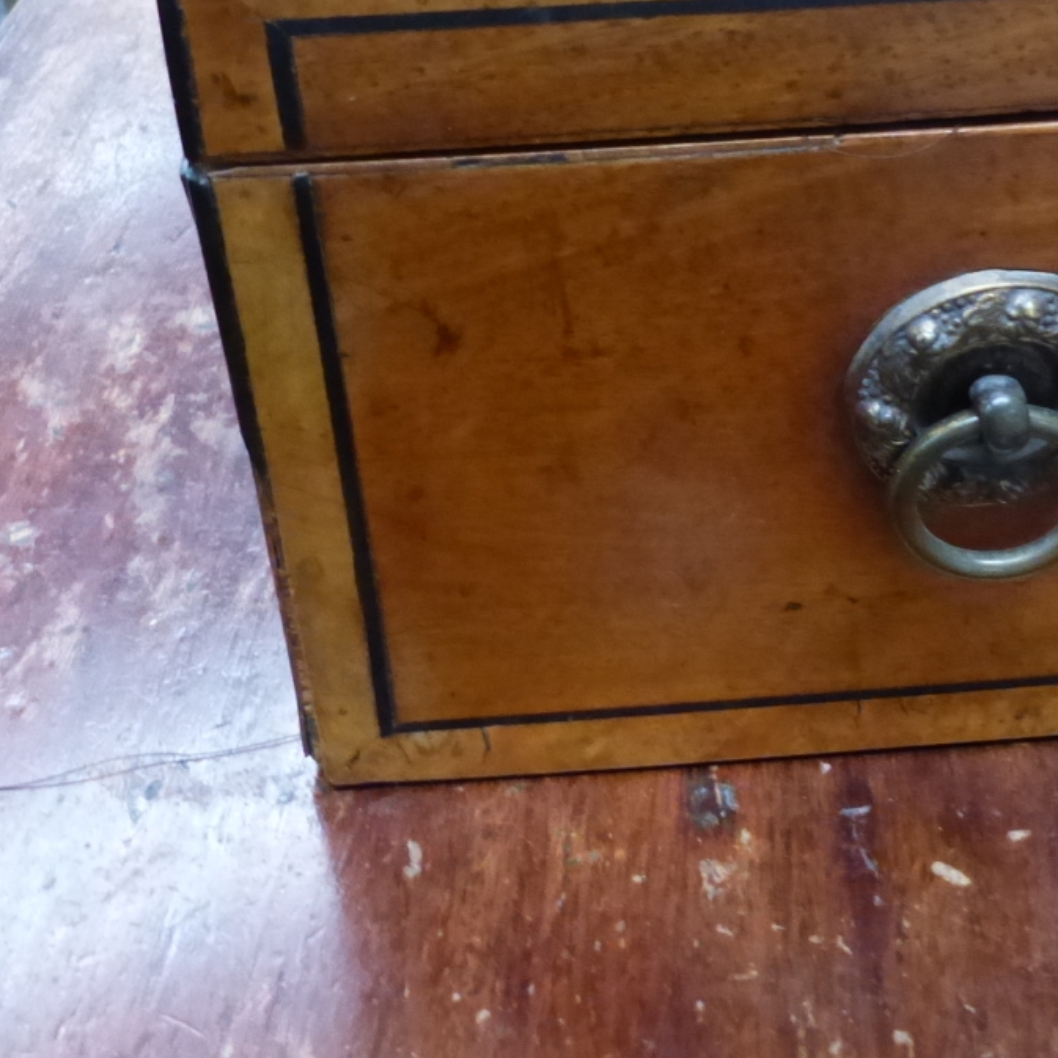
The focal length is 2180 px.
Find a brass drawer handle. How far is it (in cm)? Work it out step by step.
Position in the image: (992, 407)
Edge pixels: (925, 562), (1052, 275)
Size in the image = sqrt((1052 - 925)**2 + (562 - 275)**2) = 314 px
True size ~ 5.4 cm
Depth = focal length * true size / size in the image = 2180 * 5.4 / 314 = 37.5 cm
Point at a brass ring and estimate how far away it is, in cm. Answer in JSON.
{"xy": [1010, 554], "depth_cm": 38.6}
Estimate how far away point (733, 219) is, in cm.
36.8
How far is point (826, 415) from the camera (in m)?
0.389
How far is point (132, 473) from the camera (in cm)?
50.2
